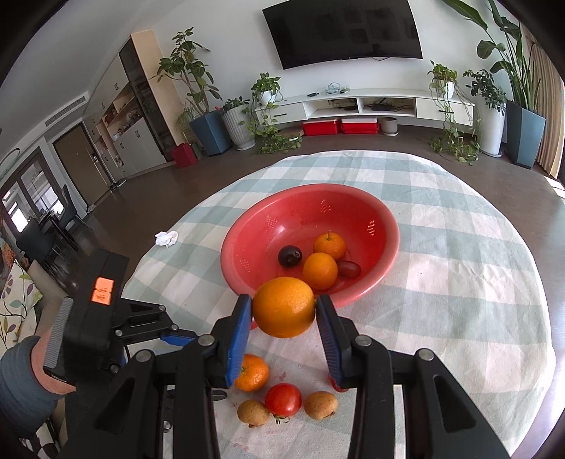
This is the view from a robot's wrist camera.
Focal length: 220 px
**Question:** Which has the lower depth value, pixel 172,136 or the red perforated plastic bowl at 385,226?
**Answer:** the red perforated plastic bowl at 385,226

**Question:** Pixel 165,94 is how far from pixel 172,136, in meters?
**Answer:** around 0.68 m

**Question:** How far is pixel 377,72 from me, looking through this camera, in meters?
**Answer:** around 1.37 m

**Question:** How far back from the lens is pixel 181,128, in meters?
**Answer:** around 2.42 m

